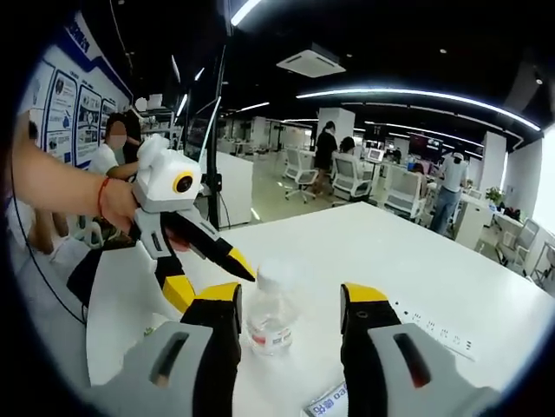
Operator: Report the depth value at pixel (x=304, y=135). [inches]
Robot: about 207.9 in
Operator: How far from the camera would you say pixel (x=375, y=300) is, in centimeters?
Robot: about 7.7 cm
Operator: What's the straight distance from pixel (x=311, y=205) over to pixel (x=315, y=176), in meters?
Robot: about 0.508 m
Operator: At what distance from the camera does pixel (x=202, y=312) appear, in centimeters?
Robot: about 6.7 cm
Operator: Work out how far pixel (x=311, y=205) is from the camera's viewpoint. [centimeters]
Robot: about 315.1 cm
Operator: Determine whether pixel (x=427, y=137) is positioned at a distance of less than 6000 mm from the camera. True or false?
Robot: true
